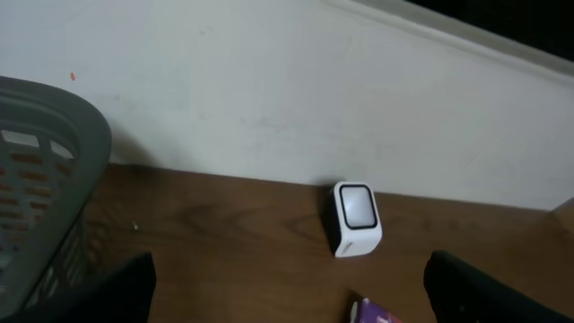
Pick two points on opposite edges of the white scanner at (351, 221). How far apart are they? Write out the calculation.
Actual size: about 13.9 cm
Edge pixels: (342, 182), (360, 254)
Size in pixels = sqrt((360 - 342)^2 + (254 - 182)^2) = 74 px
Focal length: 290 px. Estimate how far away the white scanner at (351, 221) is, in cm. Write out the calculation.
Distance from the camera = focal length * actual size / size in pixels = 290 * 13.9 / 74 = 54.5 cm
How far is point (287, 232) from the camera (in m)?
0.545
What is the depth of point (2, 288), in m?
0.146
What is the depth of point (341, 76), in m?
0.451
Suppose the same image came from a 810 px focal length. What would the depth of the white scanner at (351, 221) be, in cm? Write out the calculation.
Distance from the camera = focal length * actual size / size in pixels = 810 * 13.9 / 74 = 152.1 cm
